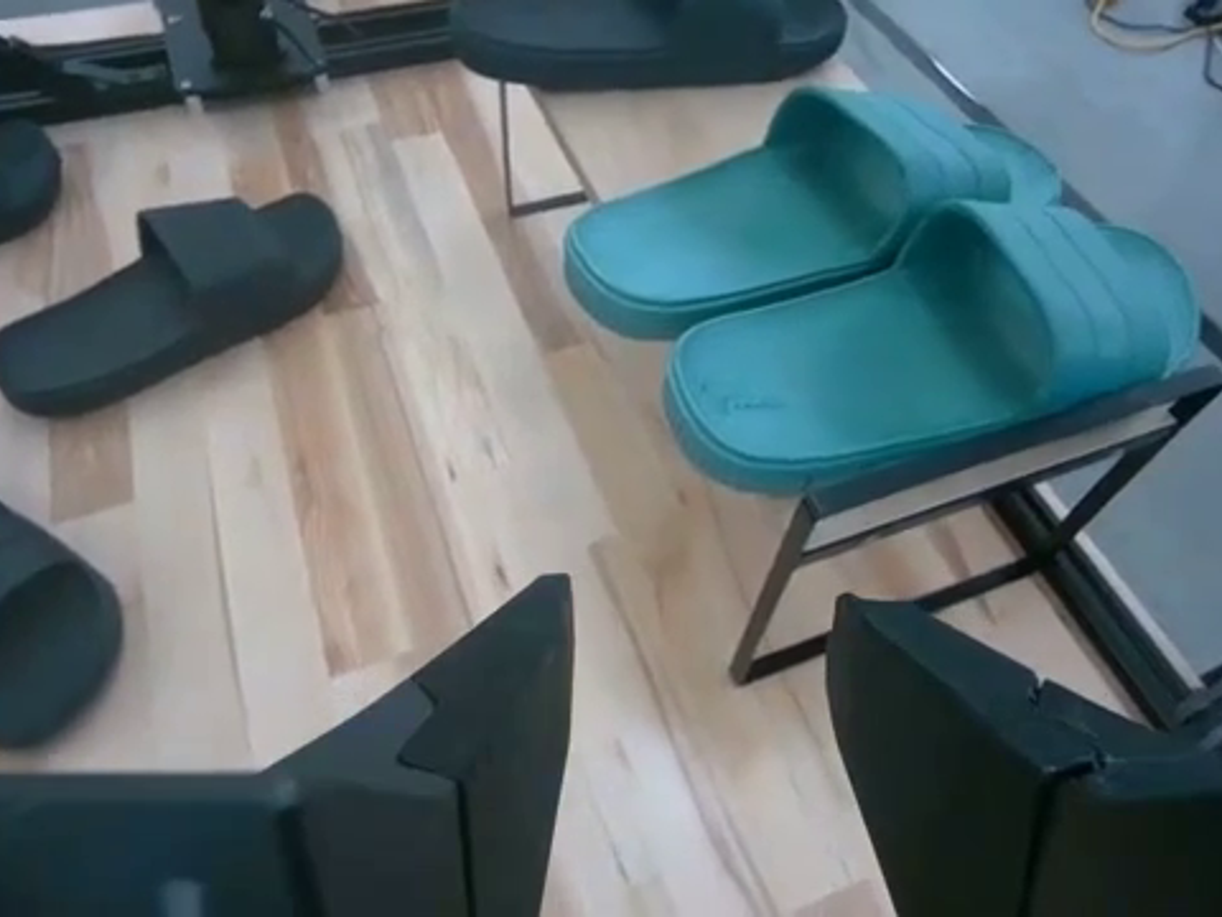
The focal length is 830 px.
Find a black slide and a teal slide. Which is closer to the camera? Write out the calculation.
Black slide: pixel (238, 266), depth ≈ 53.2 cm
Teal slide: pixel (785, 220), depth ≈ 39.7 cm
Comparison: 39.7 < 53.2
Closer to the camera: teal slide
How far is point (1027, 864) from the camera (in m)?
0.062
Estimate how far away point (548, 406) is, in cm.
54.4
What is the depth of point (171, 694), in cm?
42.4
